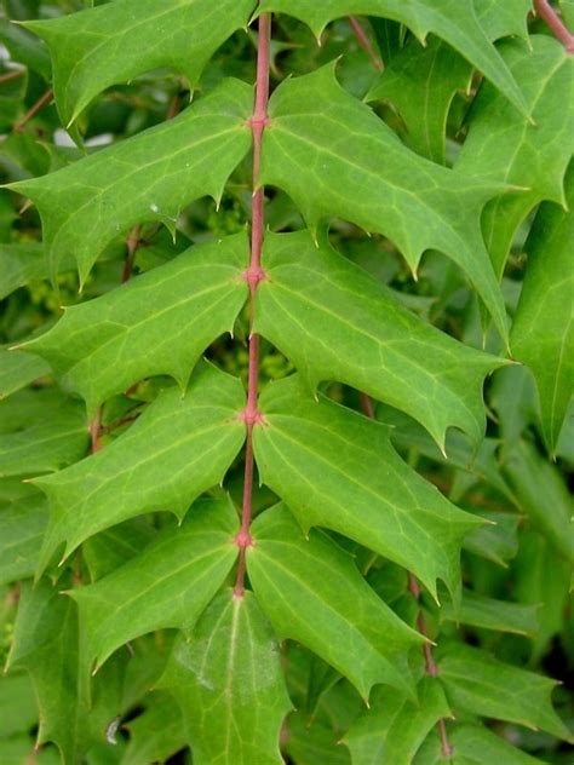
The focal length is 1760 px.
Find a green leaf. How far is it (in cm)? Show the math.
Position in the image: (374, 179)
Endpoints: (270, 104), (505, 320)
Apparent span = sqrt((505 - 270)**2 + (320 - 104)**2) = 319 px
Real span ~ 9.0 cm
Depth = focal length * real span / apparent span = 1760 * 9.0 / 319 = 49.7 cm
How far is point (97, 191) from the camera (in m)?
0.519
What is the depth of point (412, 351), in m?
0.500
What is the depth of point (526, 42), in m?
0.516
